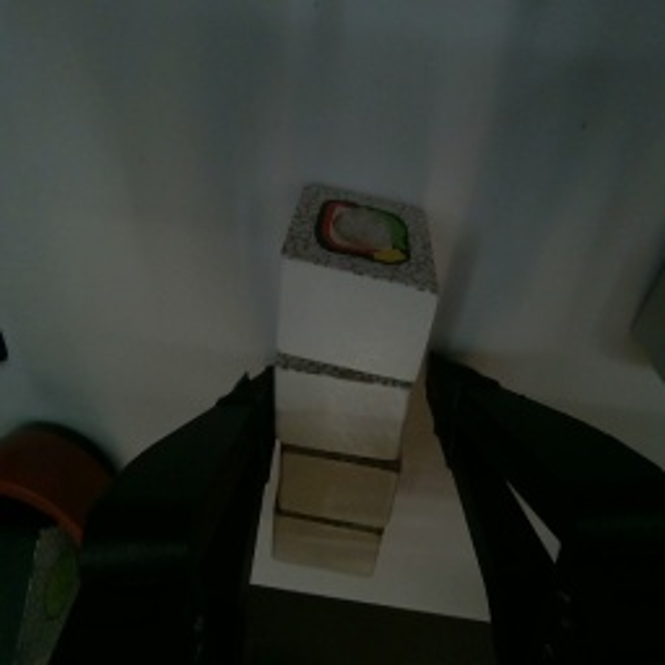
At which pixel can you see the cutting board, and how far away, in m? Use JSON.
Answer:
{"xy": [146, 211], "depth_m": 0.146}

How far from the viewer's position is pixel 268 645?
25.2 centimetres

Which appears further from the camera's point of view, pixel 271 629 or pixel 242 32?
pixel 271 629

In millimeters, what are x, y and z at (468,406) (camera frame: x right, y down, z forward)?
(37, 16, 112)

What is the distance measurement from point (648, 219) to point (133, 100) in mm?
166

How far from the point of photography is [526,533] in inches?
4.23

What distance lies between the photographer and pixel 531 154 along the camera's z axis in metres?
0.124

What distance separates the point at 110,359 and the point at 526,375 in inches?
6.82

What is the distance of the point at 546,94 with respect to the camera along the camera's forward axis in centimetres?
11.6

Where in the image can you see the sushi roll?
(354, 326)

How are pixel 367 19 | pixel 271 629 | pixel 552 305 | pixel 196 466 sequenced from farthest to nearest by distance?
pixel 271 629
pixel 552 305
pixel 367 19
pixel 196 466

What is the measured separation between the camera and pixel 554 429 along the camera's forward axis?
0.293ft

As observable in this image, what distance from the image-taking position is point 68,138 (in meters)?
0.138

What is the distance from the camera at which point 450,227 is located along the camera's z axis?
13.6cm

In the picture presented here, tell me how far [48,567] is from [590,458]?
0.633 ft

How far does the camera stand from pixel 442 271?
0.143m

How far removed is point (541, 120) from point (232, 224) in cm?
10.2

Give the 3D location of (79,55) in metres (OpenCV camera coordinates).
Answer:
(-0.080, -0.065, 0.127)

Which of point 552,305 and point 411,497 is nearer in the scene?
point 552,305
